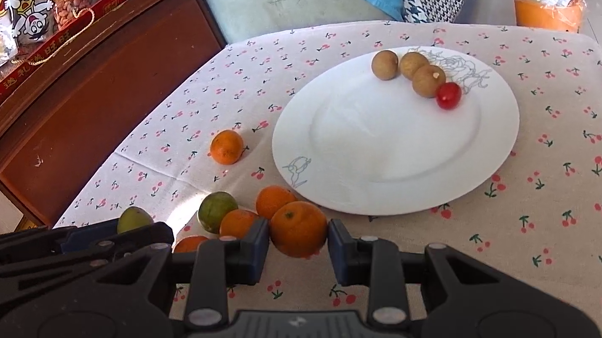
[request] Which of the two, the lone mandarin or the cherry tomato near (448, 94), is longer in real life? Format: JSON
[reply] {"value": "lone mandarin"}
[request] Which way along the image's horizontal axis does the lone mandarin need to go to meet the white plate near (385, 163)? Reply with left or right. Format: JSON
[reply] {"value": "right"}
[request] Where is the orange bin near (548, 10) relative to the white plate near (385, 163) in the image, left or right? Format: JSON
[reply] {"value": "right"}
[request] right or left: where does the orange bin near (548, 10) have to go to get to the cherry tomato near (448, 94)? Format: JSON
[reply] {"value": "left"}
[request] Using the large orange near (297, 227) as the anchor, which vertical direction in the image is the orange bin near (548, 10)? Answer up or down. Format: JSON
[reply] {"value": "up"}
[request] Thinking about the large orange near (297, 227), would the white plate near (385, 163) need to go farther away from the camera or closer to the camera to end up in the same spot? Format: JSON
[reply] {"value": "closer"}
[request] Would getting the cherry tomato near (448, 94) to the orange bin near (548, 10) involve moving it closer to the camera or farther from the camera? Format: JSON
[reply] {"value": "farther"}
